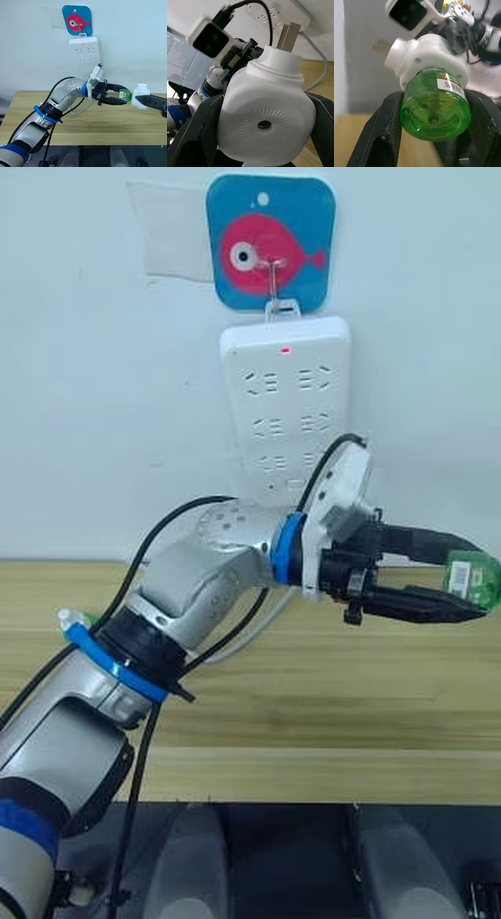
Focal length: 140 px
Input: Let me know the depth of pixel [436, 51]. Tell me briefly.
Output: 101 millimeters.
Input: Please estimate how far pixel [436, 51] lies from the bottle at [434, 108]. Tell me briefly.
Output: Best guess: 44 millimeters.
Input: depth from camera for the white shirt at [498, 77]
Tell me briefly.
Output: Roughly 921 millimeters.
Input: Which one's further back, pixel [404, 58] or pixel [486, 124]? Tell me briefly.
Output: Pixel [404, 58] is further away.
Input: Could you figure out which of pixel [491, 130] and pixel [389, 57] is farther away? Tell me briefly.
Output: Pixel [389, 57] is further away.
